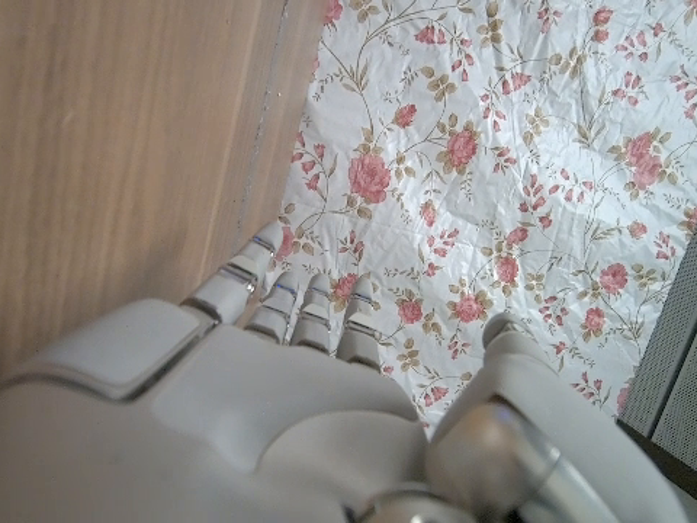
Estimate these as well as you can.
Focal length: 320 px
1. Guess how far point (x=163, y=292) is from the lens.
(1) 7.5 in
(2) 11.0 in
(1)
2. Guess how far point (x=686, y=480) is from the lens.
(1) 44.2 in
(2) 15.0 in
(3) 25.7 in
(1)
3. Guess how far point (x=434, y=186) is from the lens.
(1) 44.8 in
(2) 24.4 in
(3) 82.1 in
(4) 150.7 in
(2)
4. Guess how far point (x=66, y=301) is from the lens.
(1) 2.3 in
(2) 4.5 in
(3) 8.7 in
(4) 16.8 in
(2)
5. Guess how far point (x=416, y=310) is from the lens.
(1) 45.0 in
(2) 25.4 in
(2)
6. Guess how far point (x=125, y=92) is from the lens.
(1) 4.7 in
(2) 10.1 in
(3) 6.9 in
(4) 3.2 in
(1)
